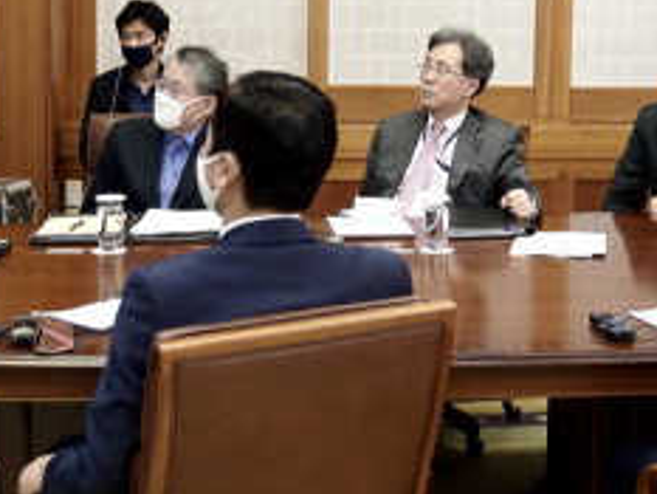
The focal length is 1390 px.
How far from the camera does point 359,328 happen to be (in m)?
2.00

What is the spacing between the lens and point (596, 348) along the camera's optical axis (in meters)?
2.60

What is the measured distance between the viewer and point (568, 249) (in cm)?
345

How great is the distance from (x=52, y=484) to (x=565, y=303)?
3.94ft

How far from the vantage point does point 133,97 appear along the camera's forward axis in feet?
17.3

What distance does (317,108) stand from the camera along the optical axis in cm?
220

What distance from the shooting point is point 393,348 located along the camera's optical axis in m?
2.04

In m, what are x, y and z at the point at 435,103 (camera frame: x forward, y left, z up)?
(4.15, -0.32, 0.43)

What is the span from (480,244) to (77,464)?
166 cm

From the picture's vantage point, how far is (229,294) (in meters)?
2.10

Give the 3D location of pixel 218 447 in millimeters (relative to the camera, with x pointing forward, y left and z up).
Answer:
(1988, 149, -276)

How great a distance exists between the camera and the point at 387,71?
589 centimetres

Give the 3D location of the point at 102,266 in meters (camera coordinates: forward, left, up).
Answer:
(3.32, 0.52, -0.04)

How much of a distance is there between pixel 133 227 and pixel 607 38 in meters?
2.89

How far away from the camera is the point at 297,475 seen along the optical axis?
2070mm

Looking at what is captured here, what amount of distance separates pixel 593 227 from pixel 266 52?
240 centimetres

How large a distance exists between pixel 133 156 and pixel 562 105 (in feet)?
7.89

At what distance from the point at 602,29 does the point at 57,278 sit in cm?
336
